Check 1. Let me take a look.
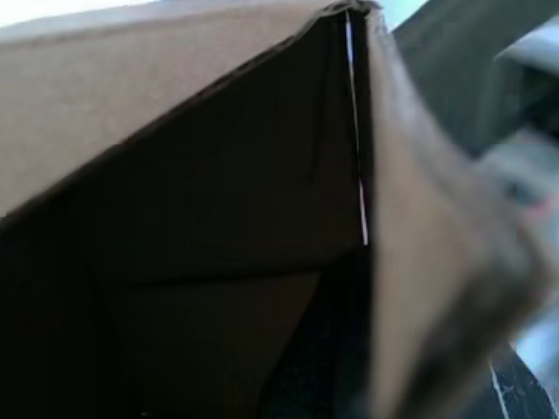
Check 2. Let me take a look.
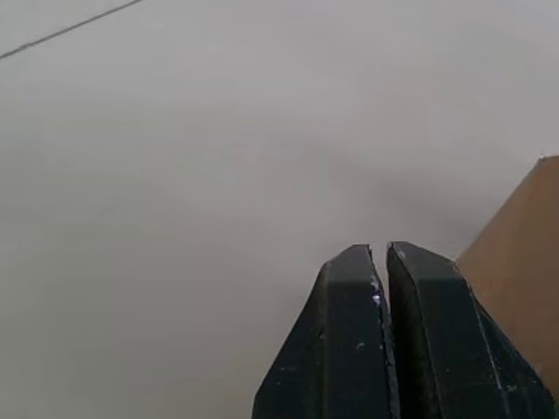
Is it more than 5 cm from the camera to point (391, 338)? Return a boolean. True
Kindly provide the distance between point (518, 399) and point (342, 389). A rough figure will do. 2 cm
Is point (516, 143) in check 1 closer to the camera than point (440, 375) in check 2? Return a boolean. False
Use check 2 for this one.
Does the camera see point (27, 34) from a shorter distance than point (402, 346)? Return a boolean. False
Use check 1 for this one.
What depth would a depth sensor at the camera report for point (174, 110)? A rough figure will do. 6 cm
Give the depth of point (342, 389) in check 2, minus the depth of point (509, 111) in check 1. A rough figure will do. -16 cm
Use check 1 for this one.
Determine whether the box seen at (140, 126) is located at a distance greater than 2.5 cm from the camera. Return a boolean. True
